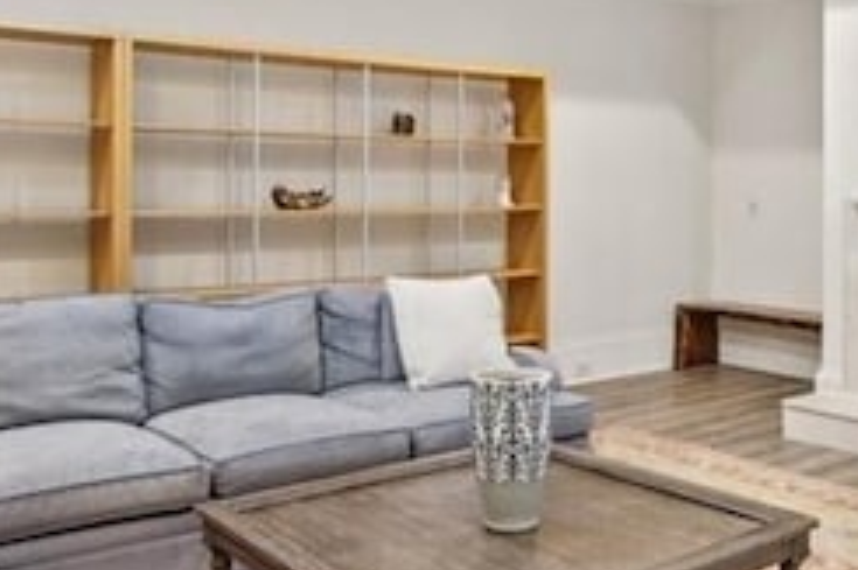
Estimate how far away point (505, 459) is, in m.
2.533
